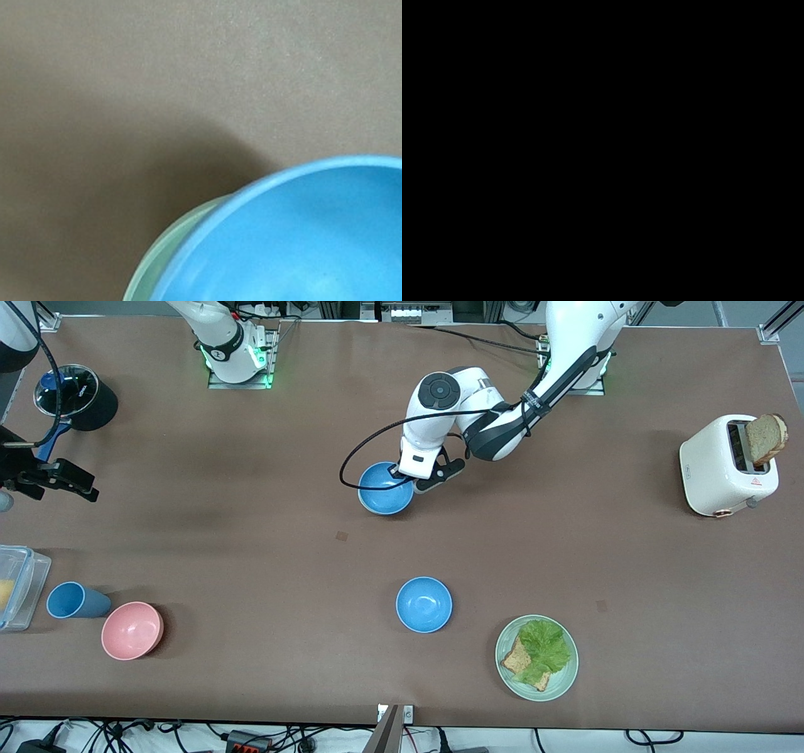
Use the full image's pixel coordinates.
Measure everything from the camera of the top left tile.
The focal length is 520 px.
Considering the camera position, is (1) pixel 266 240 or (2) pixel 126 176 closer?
(1) pixel 266 240

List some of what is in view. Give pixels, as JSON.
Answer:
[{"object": "pale green bowl", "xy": [146, 289]}]

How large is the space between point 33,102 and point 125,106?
0.146ft

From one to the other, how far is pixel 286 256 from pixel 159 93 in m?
0.11

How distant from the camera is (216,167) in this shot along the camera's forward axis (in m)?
0.27

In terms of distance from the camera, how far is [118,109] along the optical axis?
0.837 ft

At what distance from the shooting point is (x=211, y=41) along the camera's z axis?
25.7cm

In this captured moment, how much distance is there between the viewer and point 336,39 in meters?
0.27

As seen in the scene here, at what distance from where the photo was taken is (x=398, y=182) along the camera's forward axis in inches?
6.51

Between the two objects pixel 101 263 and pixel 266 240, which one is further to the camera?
pixel 101 263

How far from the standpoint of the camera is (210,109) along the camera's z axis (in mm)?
262

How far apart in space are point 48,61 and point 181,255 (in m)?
0.14

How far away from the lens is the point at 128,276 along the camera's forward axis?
27.1cm

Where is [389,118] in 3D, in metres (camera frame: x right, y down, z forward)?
(0.099, -0.016, 0.278)

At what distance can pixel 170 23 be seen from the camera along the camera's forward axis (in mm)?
252

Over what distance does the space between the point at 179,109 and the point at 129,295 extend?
0.10m

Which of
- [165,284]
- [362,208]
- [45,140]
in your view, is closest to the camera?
[165,284]

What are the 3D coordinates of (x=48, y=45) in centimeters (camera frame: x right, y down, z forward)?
(-7.3, -5.0, 24.5)
